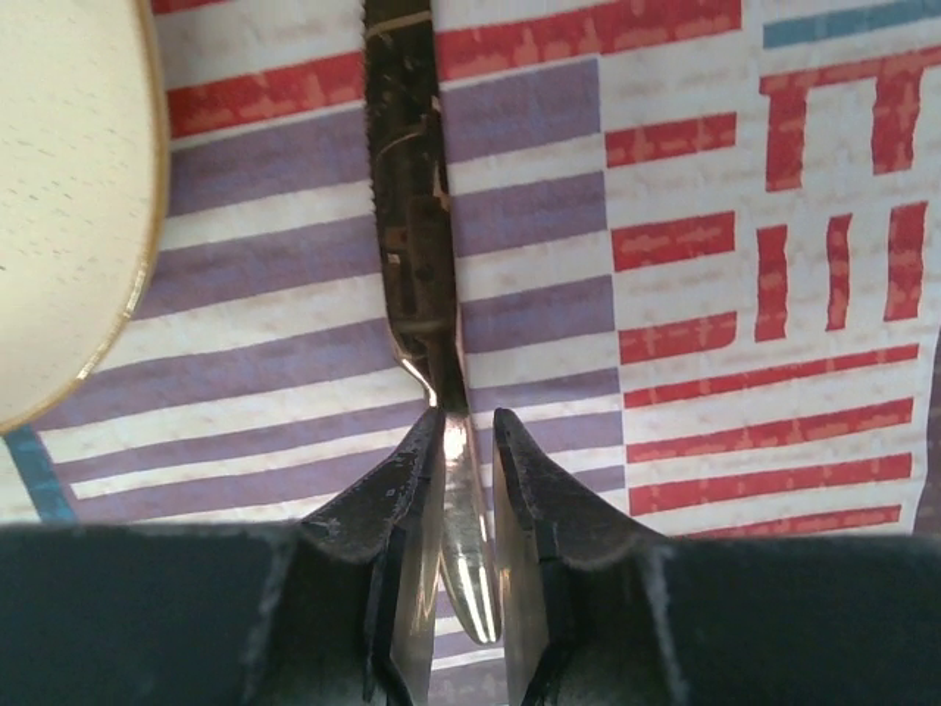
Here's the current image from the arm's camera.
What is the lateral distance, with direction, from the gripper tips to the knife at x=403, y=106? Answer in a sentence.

Measured sideways from the fingers, the position of the knife at x=403, y=106 is 1.4 cm to the left.

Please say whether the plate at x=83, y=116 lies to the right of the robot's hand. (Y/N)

N.

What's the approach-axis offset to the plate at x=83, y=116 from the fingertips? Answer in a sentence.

The approach-axis offset between the TCP and the plate at x=83, y=116 is 3.6 cm.

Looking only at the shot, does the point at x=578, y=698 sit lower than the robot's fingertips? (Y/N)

Y.

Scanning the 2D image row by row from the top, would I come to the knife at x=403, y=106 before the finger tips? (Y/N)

Y.

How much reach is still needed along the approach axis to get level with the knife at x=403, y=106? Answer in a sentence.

The gripper's remaining advance to be level with the knife at x=403, y=106 is 4.8 cm.

